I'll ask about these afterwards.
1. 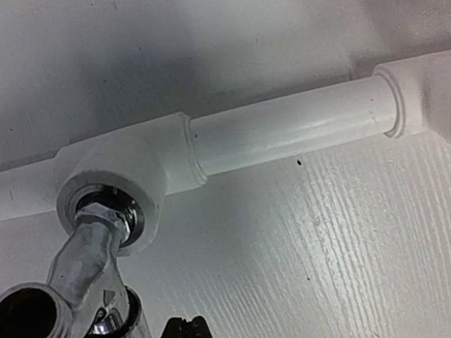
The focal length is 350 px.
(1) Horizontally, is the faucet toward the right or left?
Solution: left
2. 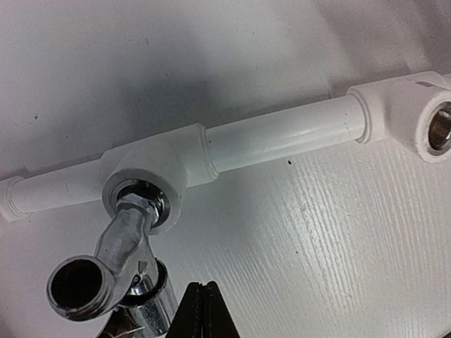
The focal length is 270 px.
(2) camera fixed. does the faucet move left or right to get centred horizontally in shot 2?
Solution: right
